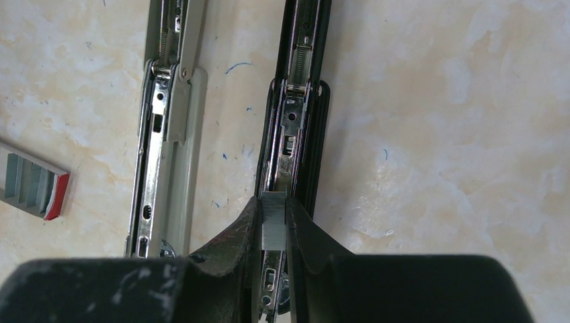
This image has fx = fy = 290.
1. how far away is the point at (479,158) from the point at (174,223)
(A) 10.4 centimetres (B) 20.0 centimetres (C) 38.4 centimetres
B
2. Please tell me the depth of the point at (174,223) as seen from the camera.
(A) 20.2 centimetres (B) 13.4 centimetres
A
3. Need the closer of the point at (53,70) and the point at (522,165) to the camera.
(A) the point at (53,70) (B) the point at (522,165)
B
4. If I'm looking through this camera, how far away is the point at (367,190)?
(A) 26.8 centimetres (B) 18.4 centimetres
B
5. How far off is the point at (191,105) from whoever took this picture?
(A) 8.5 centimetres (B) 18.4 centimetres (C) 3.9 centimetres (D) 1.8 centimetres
B
